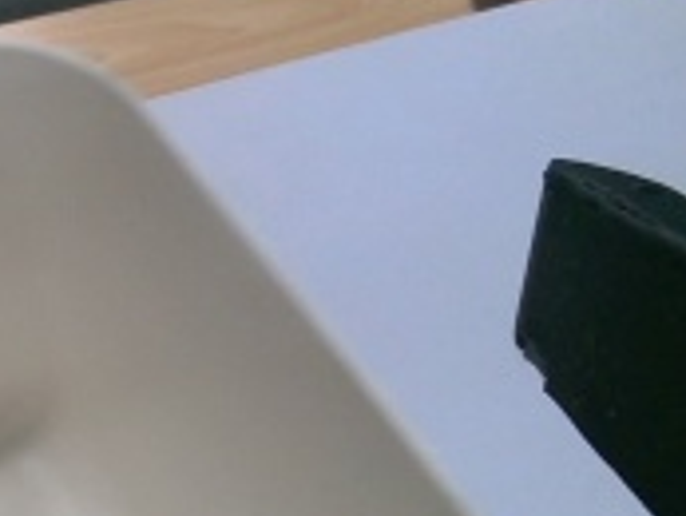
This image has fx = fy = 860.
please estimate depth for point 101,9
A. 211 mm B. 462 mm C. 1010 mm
B. 462 mm
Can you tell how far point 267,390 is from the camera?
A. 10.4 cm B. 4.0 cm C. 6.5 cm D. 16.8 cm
D. 16.8 cm
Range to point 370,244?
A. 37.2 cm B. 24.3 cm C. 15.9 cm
A. 37.2 cm
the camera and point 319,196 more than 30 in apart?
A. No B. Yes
A. No
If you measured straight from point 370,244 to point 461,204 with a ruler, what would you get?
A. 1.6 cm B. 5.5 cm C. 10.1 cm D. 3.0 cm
B. 5.5 cm
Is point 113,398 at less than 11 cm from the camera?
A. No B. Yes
A. No
